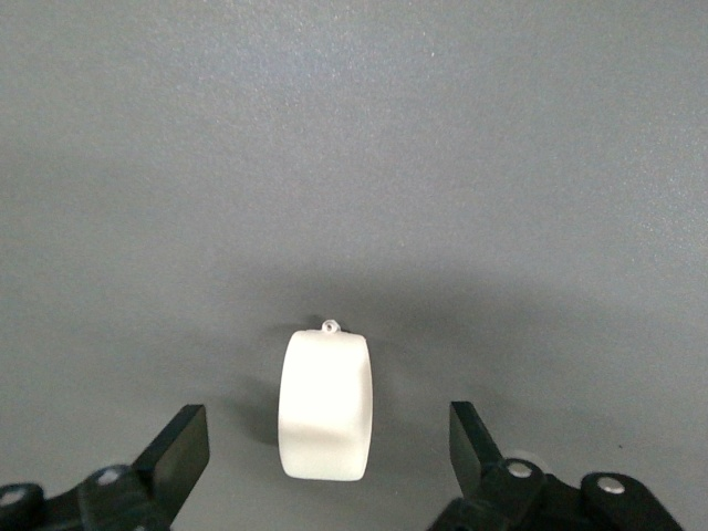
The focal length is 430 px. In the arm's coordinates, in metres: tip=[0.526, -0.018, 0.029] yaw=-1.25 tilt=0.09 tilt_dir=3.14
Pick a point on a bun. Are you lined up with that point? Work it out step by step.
Bun: pixel (324, 404)
Spot straight below the gripper: (331, 428)
Gap right in the image ≈ -0.002 m
Gap up in the image ≈ 0.009 m
Image right, in the arm's axes = (cos(yaw), sin(yaw)) = (cos(-1.25), sin(-1.25)) = (0.315, -0.949)
Image up, in the arm's axes = (-sin(yaw), cos(yaw)) = (0.949, 0.315)
Move = gap right · image right + gap up · image up = -0.002 · (0.315, -0.949) + 0.009 · (0.949, 0.315) = (0.008, 0.005) m
Goal = tip + move = (0.526, -0.018) + (0.008, 0.005) = (0.534, -0.013) m
Length of the move = √(0.008² + 0.005²) = 0.009 m
Lined up (within 0.02 m)? 0.009 < 0.02, so yes
